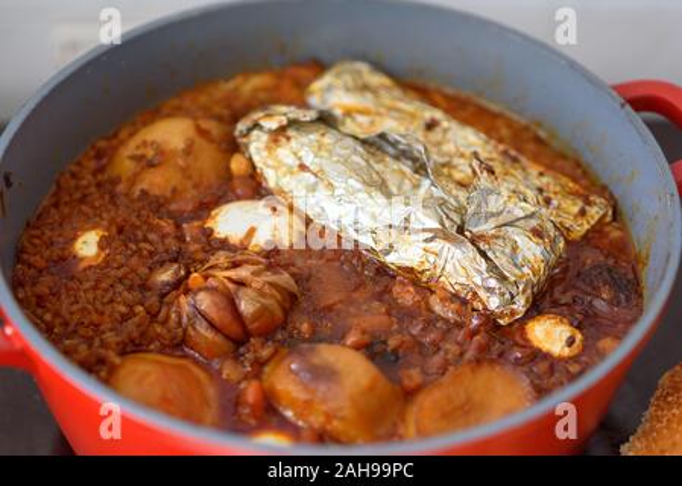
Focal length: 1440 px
I'm wondering how far the crinkled aluminum foil at (x=406, y=210) is from the cooked potato chunk at (x=333, y=392). Roughly is fine. Answer in a sentence.
Between the cooked potato chunk at (x=333, y=392) and the crinkled aluminum foil at (x=406, y=210), the distance is 5in.
